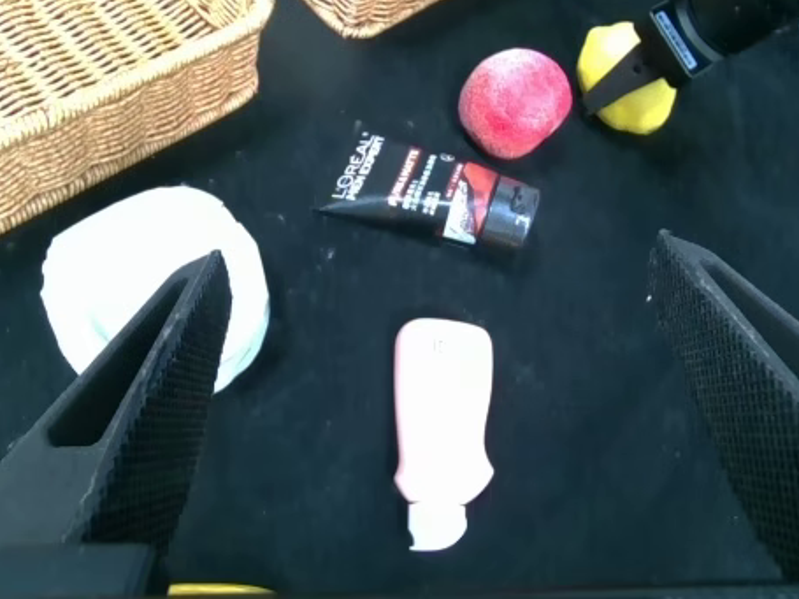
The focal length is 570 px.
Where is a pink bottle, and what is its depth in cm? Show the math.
Pixel: (441, 404)
Opposite edges: (443, 320), (443, 548)
Span in pixels = 548 − 320 = 228 px
True span ≈ 11.3 cm
Depth = focal length × true span / span in pixels = 570 × 11.3 / 228 = 28.2 cm
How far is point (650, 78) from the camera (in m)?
0.39
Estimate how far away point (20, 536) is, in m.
0.06
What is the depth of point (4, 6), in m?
0.33
